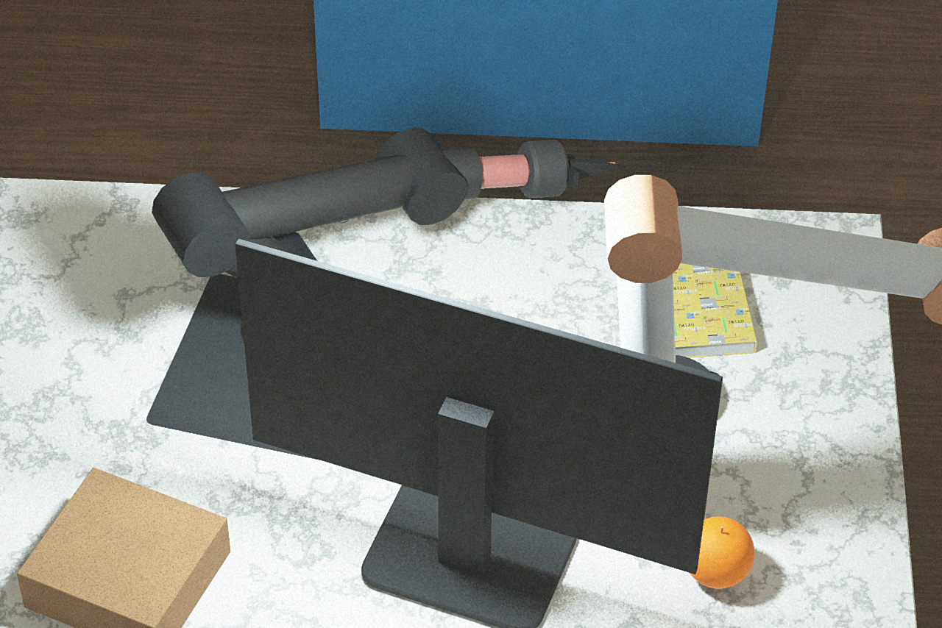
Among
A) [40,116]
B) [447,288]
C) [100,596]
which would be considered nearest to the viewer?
[100,596]

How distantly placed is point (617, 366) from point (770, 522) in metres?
0.47

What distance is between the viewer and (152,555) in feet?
8.99

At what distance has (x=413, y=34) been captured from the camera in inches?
161.44

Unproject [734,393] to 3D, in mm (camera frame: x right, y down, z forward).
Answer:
(326, 99, 2995)

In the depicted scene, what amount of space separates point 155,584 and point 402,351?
40.1 cm

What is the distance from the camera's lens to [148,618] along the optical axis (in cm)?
268.4

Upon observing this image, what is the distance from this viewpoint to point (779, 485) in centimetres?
290.0

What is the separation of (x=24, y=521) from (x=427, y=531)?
0.47m

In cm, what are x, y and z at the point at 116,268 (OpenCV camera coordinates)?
(-45.6, -5.8, 312.7)

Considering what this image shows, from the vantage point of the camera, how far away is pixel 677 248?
2491 mm

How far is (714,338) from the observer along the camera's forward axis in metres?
3.02

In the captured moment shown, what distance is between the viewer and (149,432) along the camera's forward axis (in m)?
2.95

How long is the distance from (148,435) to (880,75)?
192.2cm

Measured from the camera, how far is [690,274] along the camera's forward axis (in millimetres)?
3098

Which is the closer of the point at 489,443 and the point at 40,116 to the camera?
the point at 489,443

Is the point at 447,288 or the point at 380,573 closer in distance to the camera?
the point at 380,573
